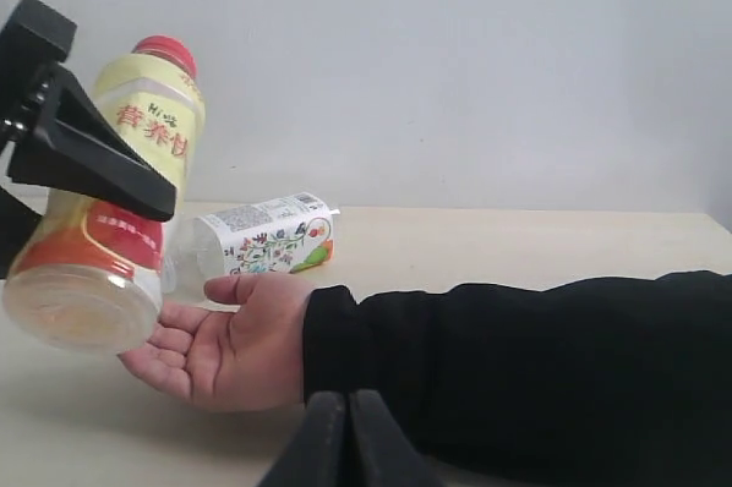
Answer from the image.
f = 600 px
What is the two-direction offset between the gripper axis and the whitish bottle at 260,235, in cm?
left 6.2 and down 7.5

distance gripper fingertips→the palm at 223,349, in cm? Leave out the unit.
23.6

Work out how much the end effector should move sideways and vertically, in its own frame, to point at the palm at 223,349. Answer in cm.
left 6.5 and down 9.1

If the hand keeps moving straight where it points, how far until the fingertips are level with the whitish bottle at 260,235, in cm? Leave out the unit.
37.2

